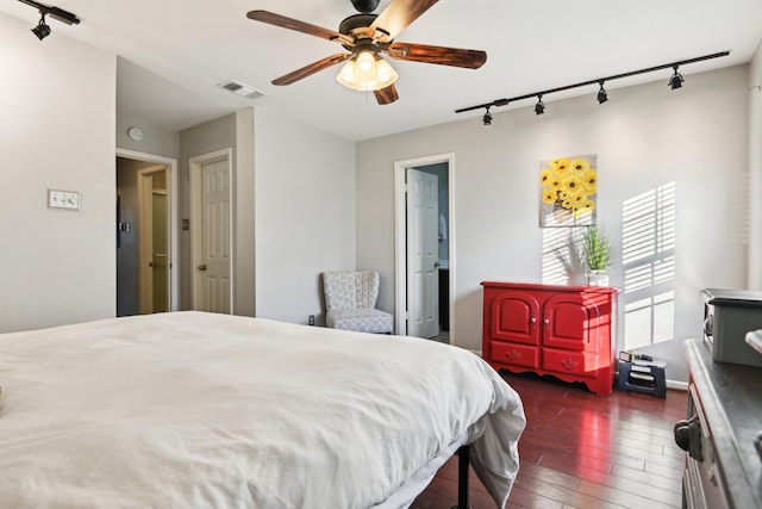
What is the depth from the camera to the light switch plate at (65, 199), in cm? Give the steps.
Edge pixels: (47, 198), (80, 201)
Physical size across the line of sight ≈ 20.2 cm
Apparent size = √((80 − 47)² + (201 − 198)²) = 33 px
Focal length ≈ 380 px
Depth = focal length × physical size ÷ apparent size = 380 × 20.2 ÷ 33 = 232.6 cm
